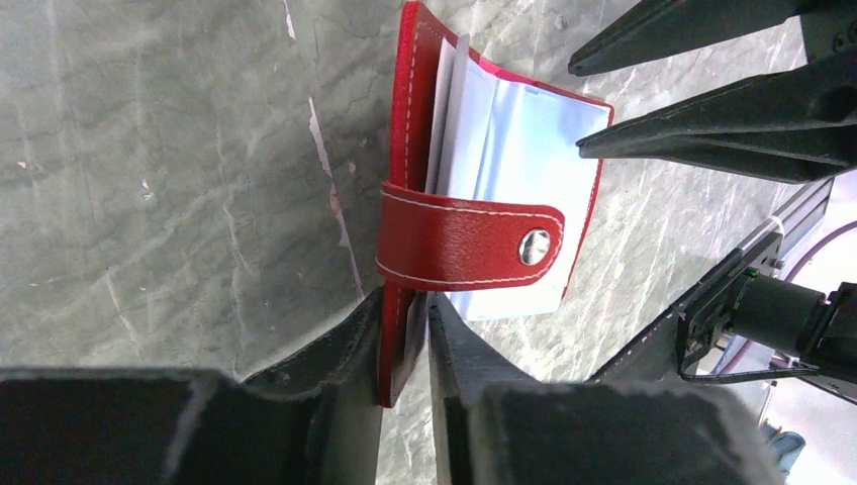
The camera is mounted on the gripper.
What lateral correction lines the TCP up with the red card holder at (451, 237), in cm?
1.2 right
